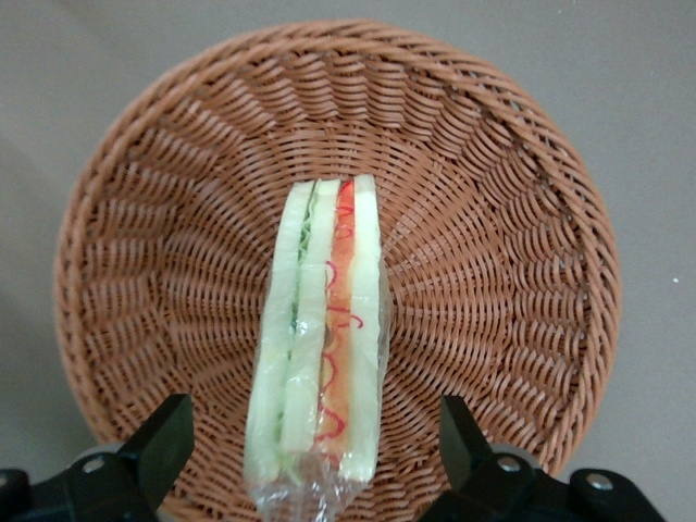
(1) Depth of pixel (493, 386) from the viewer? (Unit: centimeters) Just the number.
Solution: 25.8
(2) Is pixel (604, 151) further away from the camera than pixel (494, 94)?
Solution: yep
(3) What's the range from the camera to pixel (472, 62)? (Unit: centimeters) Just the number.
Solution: 19.6
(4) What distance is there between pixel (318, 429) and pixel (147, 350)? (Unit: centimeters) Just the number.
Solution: 15.7
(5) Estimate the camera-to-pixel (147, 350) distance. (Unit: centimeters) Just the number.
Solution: 25.9
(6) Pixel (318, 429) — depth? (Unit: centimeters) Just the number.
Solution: 15.1
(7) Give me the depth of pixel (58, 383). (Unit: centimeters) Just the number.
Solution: 28.9
